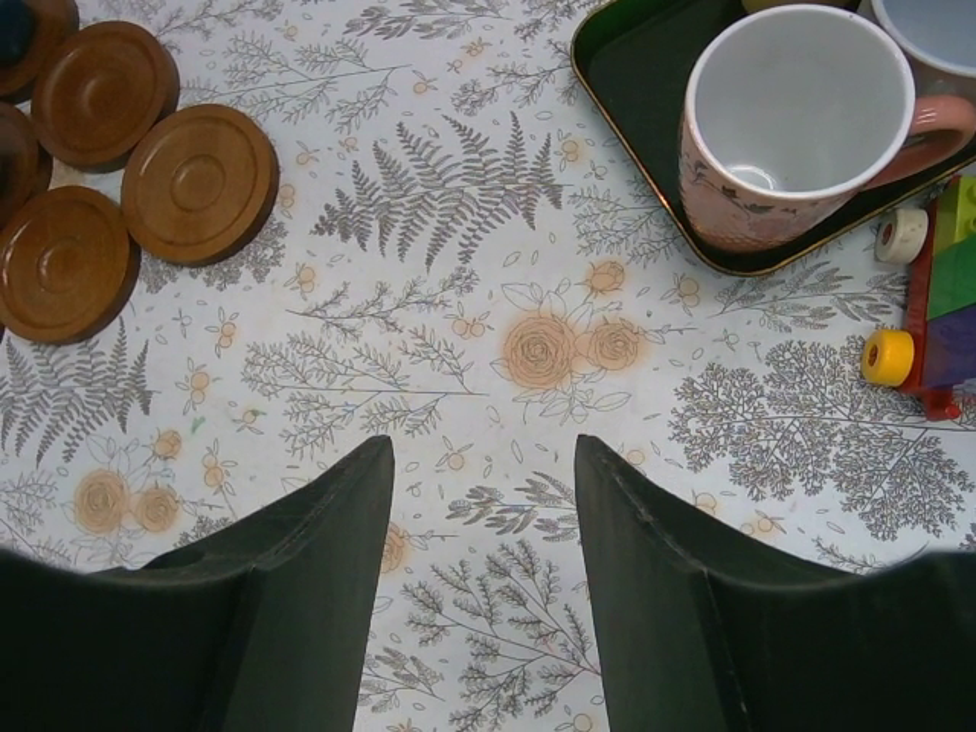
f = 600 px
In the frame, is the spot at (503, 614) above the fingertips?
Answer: No.
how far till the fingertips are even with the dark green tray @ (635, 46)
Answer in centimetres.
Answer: 29.3 cm.
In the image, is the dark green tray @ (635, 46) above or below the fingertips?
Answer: Above.
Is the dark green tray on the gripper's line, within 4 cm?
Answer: No.
